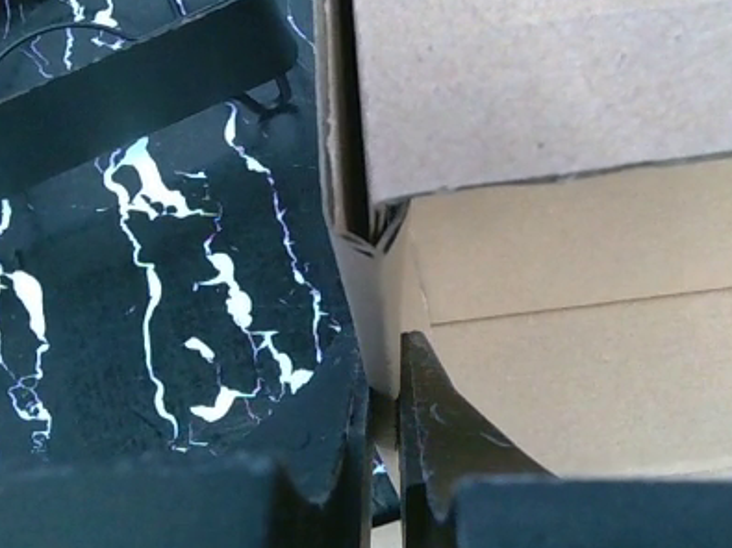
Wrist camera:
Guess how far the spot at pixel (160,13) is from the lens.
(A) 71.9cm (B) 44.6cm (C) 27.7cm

C

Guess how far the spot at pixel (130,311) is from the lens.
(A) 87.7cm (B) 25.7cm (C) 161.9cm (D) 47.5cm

B

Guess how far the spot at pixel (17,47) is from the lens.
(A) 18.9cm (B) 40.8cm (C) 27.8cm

C

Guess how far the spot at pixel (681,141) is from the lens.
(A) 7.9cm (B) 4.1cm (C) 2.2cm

A

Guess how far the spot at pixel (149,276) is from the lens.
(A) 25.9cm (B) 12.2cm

A

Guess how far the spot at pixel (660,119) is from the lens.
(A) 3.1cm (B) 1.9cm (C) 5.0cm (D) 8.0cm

D

